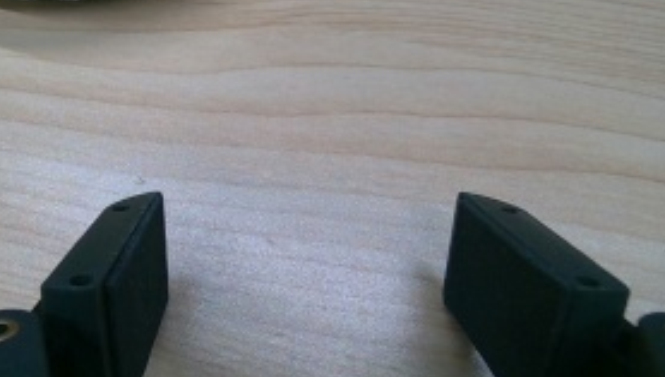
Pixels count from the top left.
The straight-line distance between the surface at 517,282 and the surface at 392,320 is 3.3 cm.
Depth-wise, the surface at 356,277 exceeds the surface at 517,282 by 3.1 cm.
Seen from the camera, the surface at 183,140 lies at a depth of 12.2 cm.
